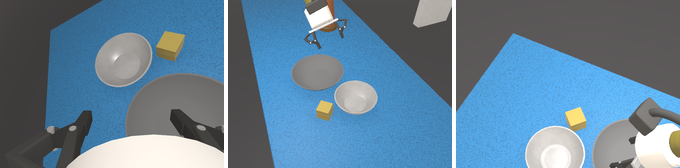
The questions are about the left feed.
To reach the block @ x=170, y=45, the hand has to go right.
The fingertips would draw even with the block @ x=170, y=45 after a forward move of 15.0 centimeters.
